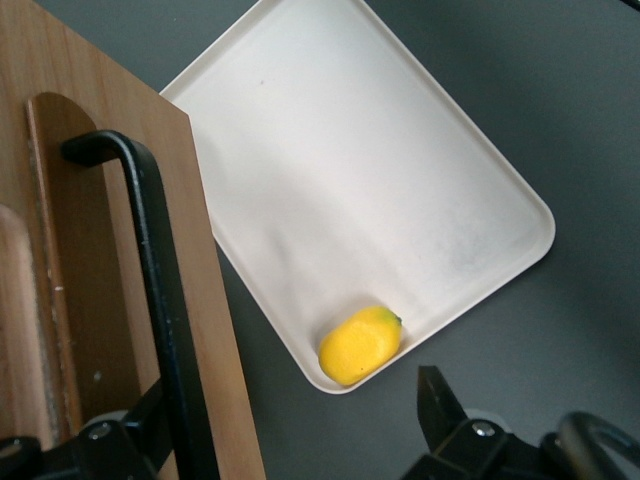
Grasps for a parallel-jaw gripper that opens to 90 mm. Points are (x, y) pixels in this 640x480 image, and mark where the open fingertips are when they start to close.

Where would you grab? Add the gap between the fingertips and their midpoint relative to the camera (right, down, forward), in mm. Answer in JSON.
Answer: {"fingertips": [[340, 309], [385, 372]], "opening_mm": 71, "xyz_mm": [35, 94, 360]}

